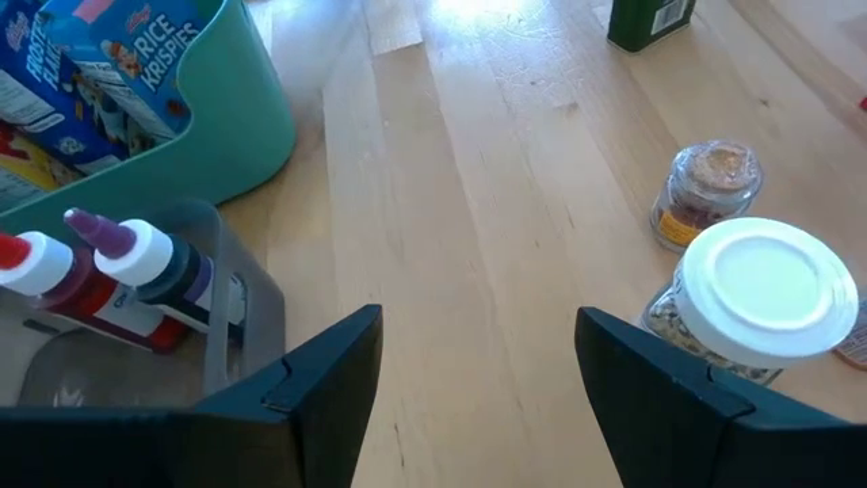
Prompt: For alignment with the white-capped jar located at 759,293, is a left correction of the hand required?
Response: no

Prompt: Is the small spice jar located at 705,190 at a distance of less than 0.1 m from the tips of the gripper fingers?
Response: no

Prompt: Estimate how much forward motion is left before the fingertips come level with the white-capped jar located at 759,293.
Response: 0.7 in

